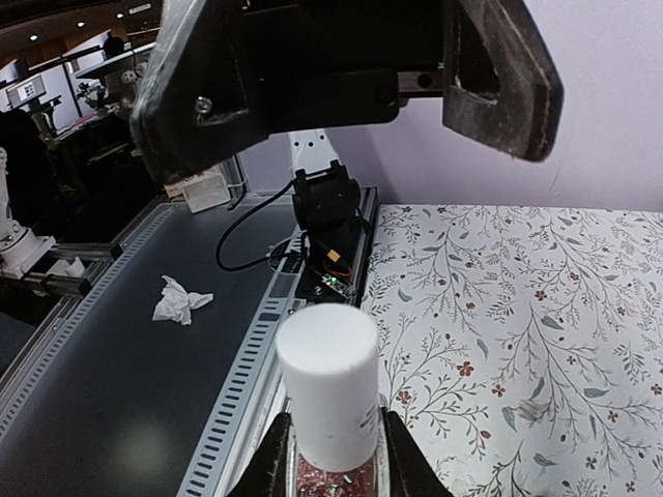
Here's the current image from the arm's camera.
Question: How far from the camera would you say the spot at 52,143 is? No need to be exact.
Answer: 223 cm

Question: Between the spot at 137,331 and the spot at 510,389, what's closest to the camera?
Answer: the spot at 510,389

Question: What's the distance to the spot at 146,300 from the camera position? No need to be exact.
Answer: 52 cm

Question: When you look at this picture and think about how far things are from the camera, which would you say is nearer, the spot at 480,158 or the spot at 513,83?
Answer: the spot at 513,83

Question: i need the depth for the spot at 119,141
No need to be exact.
Answer: 267 cm

